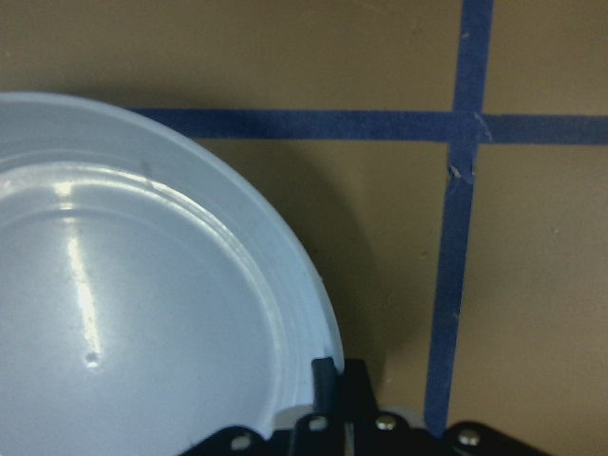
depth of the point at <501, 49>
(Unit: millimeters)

About 143 millimeters.

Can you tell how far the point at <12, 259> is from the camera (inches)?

About 6.4 inches.

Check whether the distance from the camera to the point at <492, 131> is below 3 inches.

No.

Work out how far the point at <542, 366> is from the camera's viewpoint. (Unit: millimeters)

About 171 millimeters.

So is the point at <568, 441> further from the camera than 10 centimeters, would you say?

Yes.

